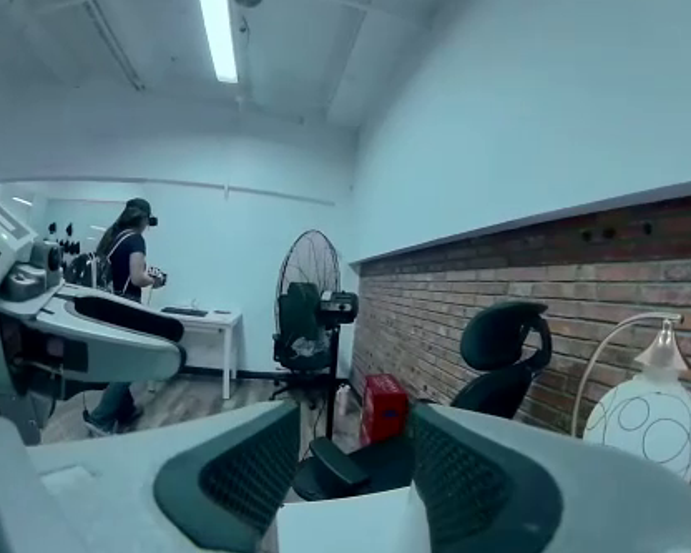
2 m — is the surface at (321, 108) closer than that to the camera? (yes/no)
no

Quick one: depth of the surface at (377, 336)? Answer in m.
2.08 m

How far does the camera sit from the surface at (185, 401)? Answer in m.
1.87 m

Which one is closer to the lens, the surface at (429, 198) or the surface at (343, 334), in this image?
the surface at (429, 198)

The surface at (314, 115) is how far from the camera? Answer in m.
2.85 m

